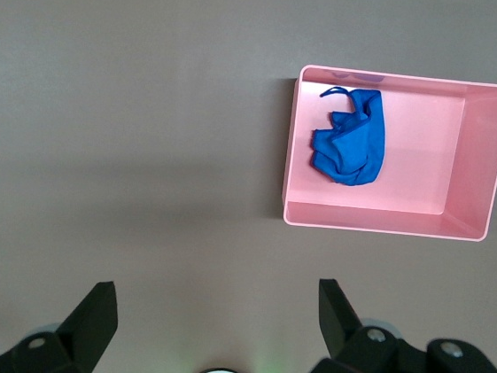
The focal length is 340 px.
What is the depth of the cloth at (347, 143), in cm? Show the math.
Real size: about 16.3 cm
Edges: (344, 184), (353, 90)
Size in pixels = sqrt((353 - 344)^2 + (184 - 90)^2) = 94 px
Distance from the camera = focal length * real size / size in pixels = 340 * 16.3 / 94 = 59.0 cm
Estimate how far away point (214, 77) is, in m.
0.593
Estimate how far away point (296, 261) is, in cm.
64.8
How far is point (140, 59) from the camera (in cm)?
58.9
